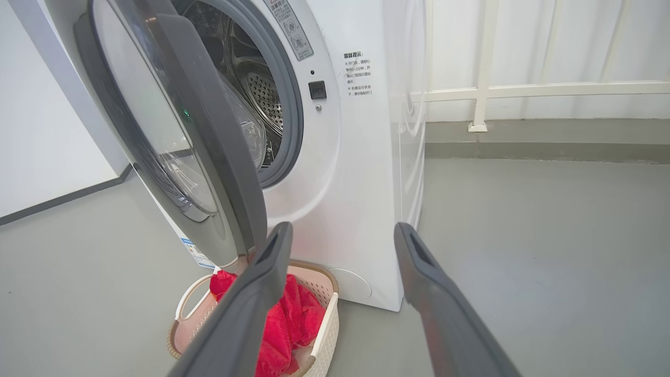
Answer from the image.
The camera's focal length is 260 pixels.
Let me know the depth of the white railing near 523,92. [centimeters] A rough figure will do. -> Roughly 86 cm.
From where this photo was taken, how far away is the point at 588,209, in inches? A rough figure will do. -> Maybe 25 in.
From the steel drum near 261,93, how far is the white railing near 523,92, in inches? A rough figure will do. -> Straight line: 34 in.
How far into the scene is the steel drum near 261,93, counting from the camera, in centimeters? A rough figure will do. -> Depth: 68 cm.
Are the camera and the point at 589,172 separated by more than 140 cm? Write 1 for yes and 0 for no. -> 0
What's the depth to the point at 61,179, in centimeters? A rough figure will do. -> 115 cm or so.
